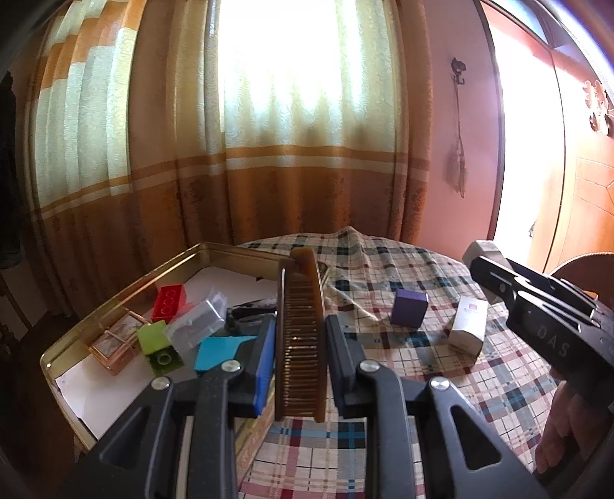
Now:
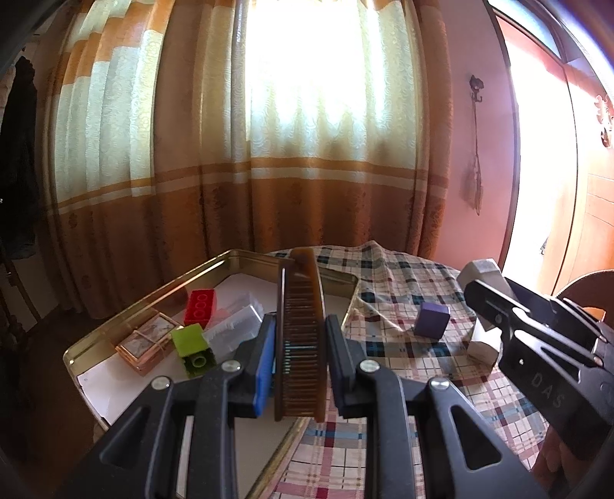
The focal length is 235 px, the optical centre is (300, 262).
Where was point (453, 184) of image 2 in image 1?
[436, 167]
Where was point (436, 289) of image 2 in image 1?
[416, 275]
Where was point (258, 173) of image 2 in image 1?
[233, 164]
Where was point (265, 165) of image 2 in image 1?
[240, 155]
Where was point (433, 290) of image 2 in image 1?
[412, 276]
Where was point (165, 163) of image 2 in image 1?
[141, 160]
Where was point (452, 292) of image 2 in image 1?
[433, 277]
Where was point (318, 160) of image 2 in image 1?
[294, 147]
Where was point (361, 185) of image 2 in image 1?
[338, 170]
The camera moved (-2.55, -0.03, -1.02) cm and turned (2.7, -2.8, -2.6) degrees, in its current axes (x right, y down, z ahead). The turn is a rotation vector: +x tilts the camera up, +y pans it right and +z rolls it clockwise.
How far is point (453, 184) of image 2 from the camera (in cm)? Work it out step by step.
In image 1: (436, 167)
Lens distortion: too large to triangulate
Depth ~ 72.1 cm
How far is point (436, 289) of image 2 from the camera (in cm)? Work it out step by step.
In image 1: (416, 275)
Lens distortion: too large to triangulate
Depth ~ 33.8 cm
